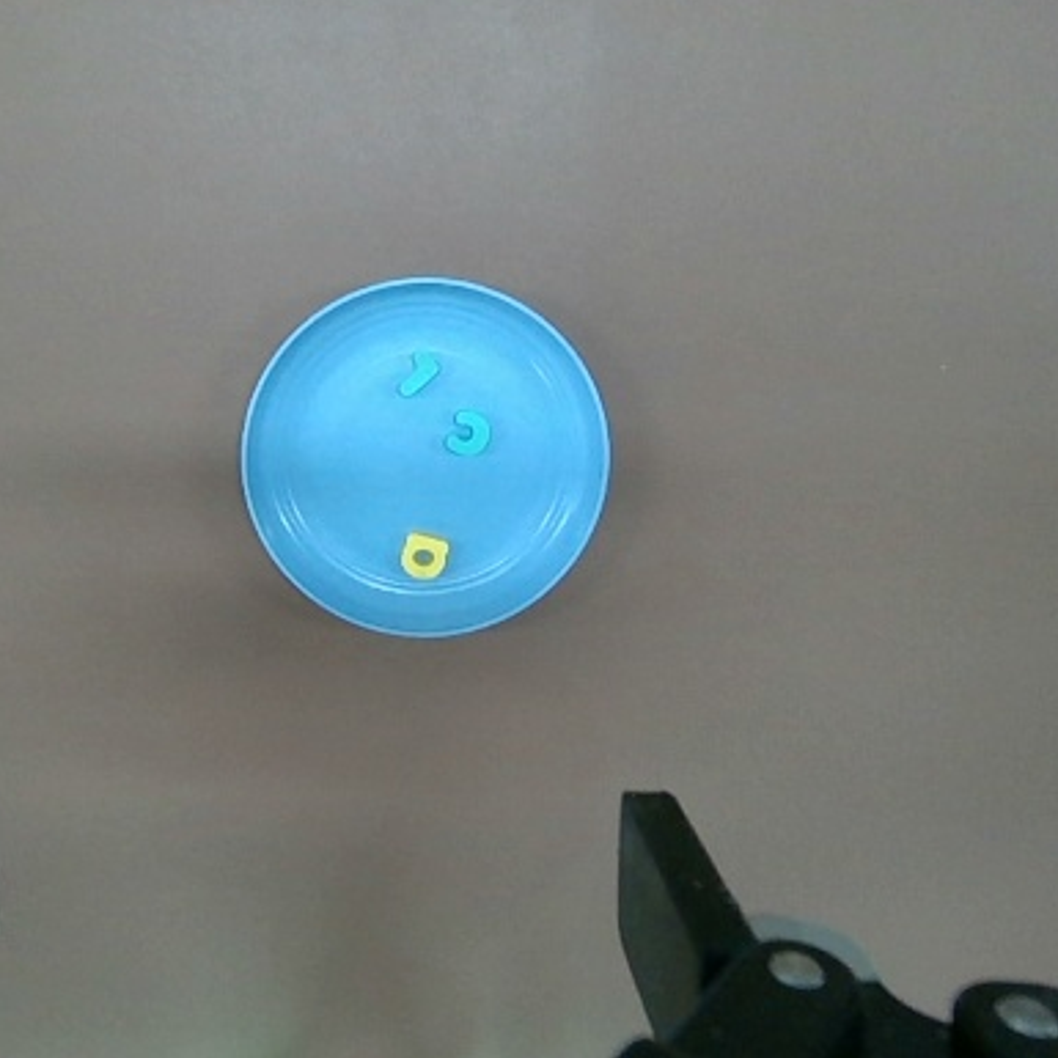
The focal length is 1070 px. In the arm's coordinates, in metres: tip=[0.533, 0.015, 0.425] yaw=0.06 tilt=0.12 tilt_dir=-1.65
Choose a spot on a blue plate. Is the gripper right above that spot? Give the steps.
Blue plate: at (427, 449)
Where the gripper would land: (369, 366)
Offset right in the picture ≈ 0.030 m
Offset up in the picture ≈ -0.047 m
Picture right, in the arm's axes = (cos(yaw), sin(yaw)) = (cos(0.06), sin(0.06)) = (0.998, 0.060)
Picture up, in the arm's axes = (-sin(yaw), cos(yaw)) = (-0.060, 0.998)
Move = offset right × picture right + offset up × picture up = 0.030 × (0.998, 0.060) + (-0.047) × (-0.060, 0.998) = (0.033, -0.045) m
Goal = tip + move = (0.533, 0.015) + (0.033, -0.045) = (0.566, -0.030) m
Length of the move = √(0.033² + (-0.045)²) = 0.056 m
Lined up (within 0.02 m)? 0.056 ≥ 0.02, so no
